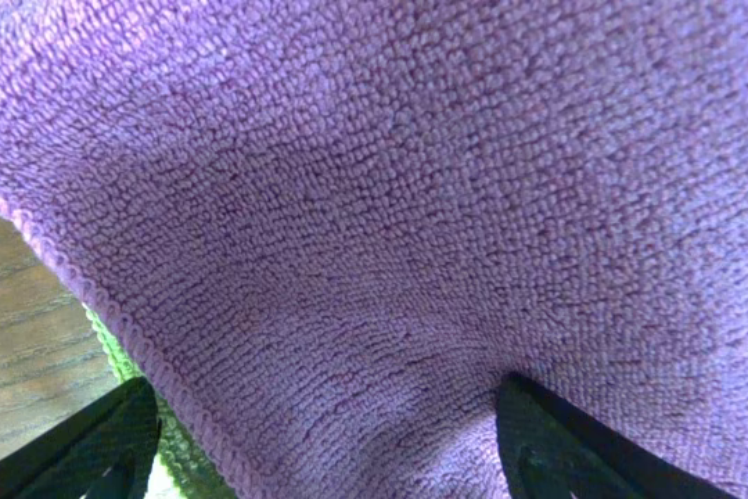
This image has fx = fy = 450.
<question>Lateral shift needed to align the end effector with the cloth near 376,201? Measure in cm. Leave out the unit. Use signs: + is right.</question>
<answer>0.8</answer>
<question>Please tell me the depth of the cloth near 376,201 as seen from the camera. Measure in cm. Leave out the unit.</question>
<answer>6.5</answer>
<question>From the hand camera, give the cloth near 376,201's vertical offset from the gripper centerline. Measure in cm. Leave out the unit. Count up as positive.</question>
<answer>5.0</answer>
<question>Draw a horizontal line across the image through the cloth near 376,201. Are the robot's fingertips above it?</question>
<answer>no</answer>
